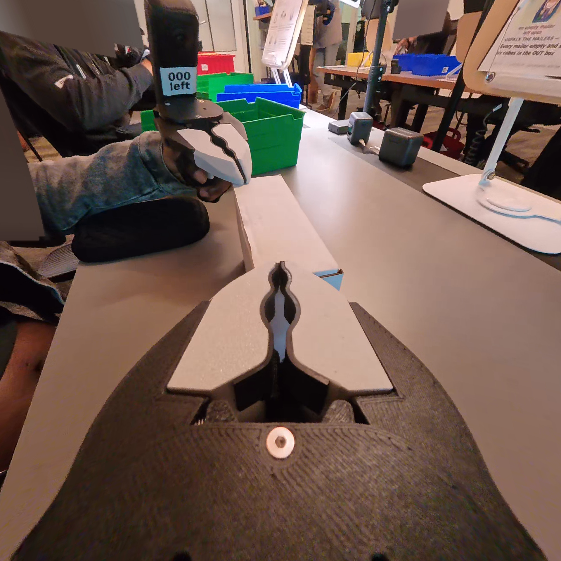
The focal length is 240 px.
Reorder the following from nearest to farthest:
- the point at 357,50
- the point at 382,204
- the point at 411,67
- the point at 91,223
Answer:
the point at 91,223 → the point at 382,204 → the point at 411,67 → the point at 357,50

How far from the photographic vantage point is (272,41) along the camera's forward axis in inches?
40.06

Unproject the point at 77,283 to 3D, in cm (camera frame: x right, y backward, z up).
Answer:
(-24.8, -28.7, -0.4)

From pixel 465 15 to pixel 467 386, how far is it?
2192mm

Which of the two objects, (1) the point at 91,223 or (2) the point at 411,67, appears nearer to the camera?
(1) the point at 91,223

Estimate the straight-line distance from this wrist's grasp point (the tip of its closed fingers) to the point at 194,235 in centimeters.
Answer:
23.7

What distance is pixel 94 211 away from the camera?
1.153 ft

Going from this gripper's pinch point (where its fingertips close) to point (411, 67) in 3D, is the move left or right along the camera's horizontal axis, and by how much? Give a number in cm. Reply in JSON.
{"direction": "right", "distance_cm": 102.8}

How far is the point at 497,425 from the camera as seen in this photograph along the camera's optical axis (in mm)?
176

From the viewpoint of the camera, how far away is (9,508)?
0.15m

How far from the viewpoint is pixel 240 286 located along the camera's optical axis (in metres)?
0.10

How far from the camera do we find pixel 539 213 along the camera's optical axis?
366 millimetres

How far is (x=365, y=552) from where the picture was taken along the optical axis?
3.7 centimetres

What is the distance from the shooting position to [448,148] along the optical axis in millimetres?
2068

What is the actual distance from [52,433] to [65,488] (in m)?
0.20

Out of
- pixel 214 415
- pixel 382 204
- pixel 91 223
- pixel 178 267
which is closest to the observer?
pixel 214 415

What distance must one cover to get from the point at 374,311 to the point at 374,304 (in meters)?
0.01

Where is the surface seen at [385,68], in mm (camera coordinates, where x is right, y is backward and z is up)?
(862, -1932, 1738)

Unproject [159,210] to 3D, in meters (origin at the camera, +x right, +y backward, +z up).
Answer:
(-0.187, -0.366, 0.108)

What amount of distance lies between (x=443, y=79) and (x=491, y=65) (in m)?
1.76

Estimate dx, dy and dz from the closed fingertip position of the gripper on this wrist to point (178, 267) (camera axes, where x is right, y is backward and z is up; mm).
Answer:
(-132, -161, 8)

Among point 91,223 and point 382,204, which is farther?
point 382,204

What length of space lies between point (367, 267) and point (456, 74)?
2.18 m

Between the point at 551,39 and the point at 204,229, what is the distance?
1.642 ft

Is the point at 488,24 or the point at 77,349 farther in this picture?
the point at 488,24

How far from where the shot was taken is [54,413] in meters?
0.19

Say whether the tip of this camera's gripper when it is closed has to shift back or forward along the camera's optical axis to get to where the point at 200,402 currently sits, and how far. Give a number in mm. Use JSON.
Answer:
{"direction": "back", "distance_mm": 83}
